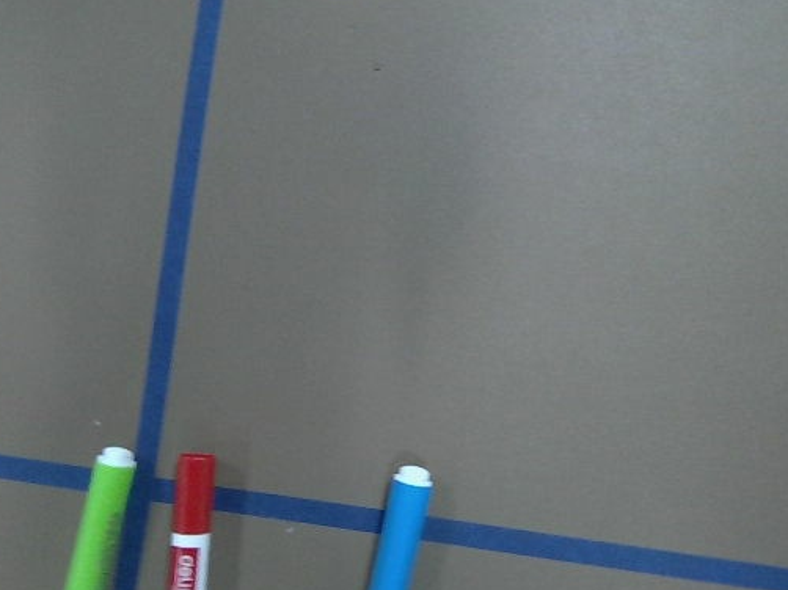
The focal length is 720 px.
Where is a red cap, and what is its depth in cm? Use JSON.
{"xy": [193, 476], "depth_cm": 29.0}
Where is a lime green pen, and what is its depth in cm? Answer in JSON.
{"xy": [96, 543], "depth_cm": 29.3}
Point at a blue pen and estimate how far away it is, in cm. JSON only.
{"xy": [410, 485], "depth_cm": 28.4}
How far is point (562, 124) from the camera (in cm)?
29.9
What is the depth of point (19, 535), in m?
0.31
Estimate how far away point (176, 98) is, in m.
0.31
